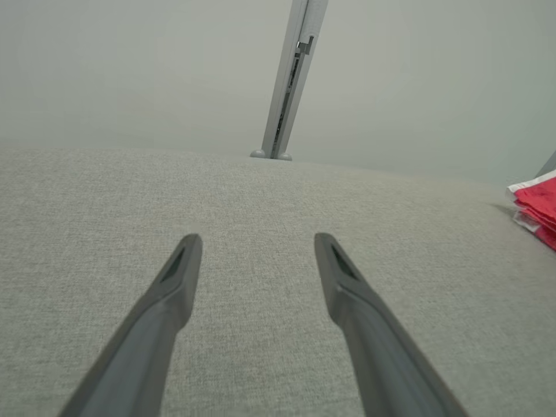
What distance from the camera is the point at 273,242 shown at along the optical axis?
22.4 cm

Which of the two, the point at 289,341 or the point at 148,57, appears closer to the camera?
the point at 289,341

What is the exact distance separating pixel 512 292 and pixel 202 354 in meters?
0.261

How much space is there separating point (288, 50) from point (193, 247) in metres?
0.641

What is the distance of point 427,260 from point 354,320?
21.2 centimetres

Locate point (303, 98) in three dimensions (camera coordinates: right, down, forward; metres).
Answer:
(0.059, -0.262, 0.690)

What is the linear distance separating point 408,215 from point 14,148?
42.7 centimetres

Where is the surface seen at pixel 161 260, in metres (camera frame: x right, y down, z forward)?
(-0.077, 0.034, 0.183)

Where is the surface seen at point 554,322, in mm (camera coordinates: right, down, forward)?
(223, 92, 223)

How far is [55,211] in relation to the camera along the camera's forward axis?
0.202 m

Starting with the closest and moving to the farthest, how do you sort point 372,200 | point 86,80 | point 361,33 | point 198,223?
1. point 198,223
2. point 372,200
3. point 86,80
4. point 361,33

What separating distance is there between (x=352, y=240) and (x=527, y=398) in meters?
0.149

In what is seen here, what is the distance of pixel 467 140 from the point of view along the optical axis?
879 mm

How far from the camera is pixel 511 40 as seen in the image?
28.27 inches

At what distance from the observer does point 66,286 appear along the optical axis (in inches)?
5.99

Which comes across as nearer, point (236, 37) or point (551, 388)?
point (551, 388)

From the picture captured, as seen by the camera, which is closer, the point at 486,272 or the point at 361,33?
the point at 486,272

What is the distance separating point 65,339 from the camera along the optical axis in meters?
0.130

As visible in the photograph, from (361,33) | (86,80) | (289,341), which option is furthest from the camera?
(361,33)

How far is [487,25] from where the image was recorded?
2.243ft

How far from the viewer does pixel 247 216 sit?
246 millimetres

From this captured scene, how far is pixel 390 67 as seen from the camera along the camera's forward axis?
2.271ft

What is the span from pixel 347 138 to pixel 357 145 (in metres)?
0.041
